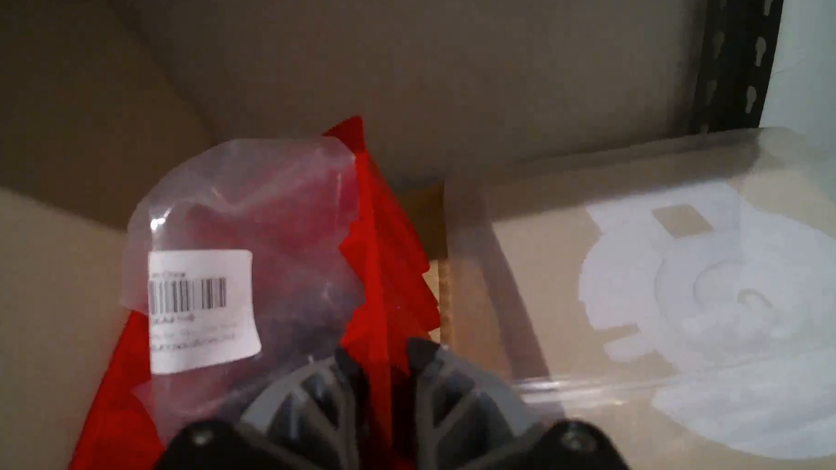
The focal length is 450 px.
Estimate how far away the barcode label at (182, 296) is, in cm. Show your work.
True size ≈ 2.2 cm
Opposite edges: (148, 298), (226, 294)
Size in pixels = √((226 - 148)² + (298 - 294)²) = 78 px
Distance = focal length × true size / size in pixels = 450 × 2.2 / 78 = 12.7 cm
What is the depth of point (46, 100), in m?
0.171
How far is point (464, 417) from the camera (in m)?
0.087
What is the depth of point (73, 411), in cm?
12.7
